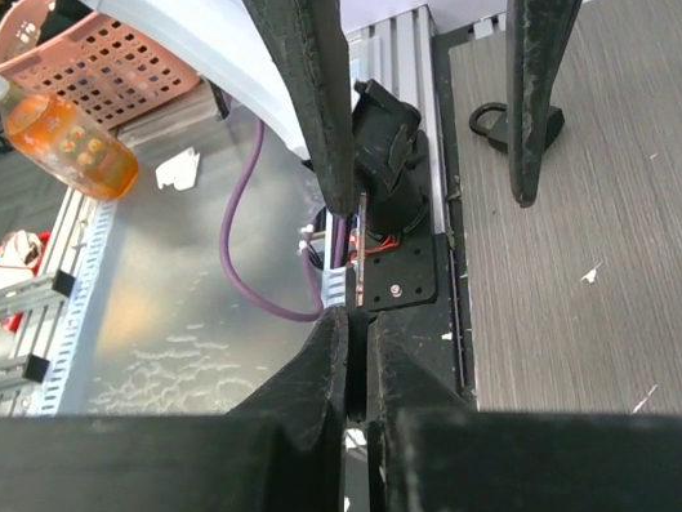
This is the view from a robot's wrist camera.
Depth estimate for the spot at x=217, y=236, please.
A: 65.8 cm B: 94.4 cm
A: 65.8 cm

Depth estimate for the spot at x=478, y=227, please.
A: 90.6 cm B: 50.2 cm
B: 50.2 cm

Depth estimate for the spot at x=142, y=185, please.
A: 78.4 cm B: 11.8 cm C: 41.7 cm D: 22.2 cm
A: 78.4 cm

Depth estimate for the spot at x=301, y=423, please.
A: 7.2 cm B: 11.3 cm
A: 7.2 cm

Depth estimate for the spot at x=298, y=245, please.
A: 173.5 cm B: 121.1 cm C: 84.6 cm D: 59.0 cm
D: 59.0 cm

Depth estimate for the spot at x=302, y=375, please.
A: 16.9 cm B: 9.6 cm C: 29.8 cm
B: 9.6 cm

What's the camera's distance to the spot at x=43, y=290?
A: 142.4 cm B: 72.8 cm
B: 72.8 cm

